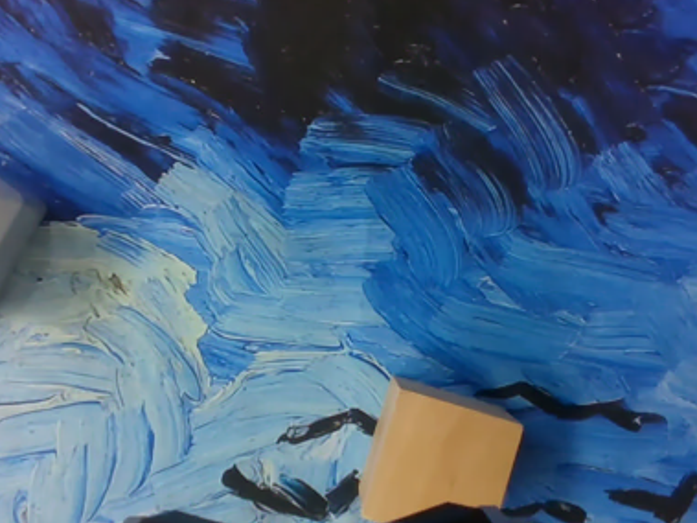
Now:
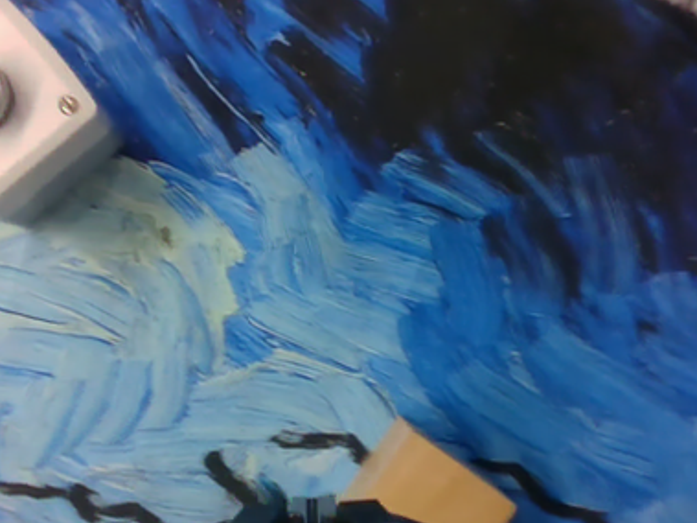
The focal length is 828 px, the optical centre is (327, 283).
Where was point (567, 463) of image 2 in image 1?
[571, 365]
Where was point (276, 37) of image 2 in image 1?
[156, 56]
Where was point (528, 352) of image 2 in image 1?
[498, 273]
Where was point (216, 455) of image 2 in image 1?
[233, 472]
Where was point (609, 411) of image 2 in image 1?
[596, 302]
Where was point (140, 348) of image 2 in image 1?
[128, 397]
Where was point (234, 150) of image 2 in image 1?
[153, 178]
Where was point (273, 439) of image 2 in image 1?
[281, 439]
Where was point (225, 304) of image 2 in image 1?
[194, 328]
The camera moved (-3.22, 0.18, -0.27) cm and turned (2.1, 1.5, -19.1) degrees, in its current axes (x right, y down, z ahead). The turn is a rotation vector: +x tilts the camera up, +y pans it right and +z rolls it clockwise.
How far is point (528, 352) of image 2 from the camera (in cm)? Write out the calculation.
In image 1: (498, 273)
Lens distortion: small
Without the rotation = (498, 273) rotated by (-2.1, -1.5, 19.1) degrees = (465, 356)
Parallax in x = 465 - 528 = -63 px
Pixels from centre = 465 - 327 = 138 px
Depth = (focal length · move right - pixels from centre · move ahead) / parallax = (828 · (-3.22) - 138 · (-0.27)) / (-63) = (-2666.16 - (-37.26)) / (-63) = -2628.9 / (-63) = 41.7 cm
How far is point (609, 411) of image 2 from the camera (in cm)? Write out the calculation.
In image 1: (596, 302)
Lens distortion: small
Without the rotation = (596, 302) rotated by (-2.1, -1.5, 19.1) degrees = (548, 415)
Parallax in x = 548 - 609 = -61 px
Pixels from centre = 548 - 327 = 221 px
Depth = (focal length · move right - pixels from centre · move ahead) / parallax = (828 · (-3.22) - 221 · (-0.27)) / (-61) = (-2666.16 - (-59.67)) / (-61) = -2606.49 / (-61) = 42.7 cm
